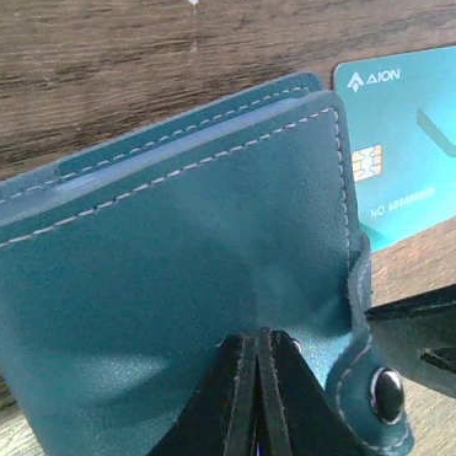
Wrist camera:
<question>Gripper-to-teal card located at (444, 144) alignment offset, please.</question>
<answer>5.6 centimeters to the right, 2.2 centimeters up.</answer>
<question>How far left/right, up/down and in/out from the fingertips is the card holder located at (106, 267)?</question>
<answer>2.3 centimeters to the left, 2.9 centimeters up, 1.0 centimeters back.</answer>
